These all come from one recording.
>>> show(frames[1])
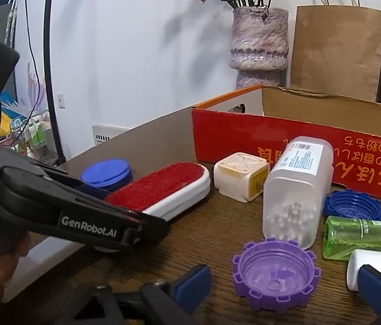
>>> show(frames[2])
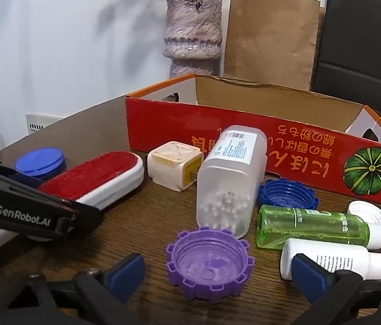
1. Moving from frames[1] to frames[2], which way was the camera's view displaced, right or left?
Right.
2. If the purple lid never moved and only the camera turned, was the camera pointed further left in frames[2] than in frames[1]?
No.
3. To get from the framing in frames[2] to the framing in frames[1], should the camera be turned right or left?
Left.
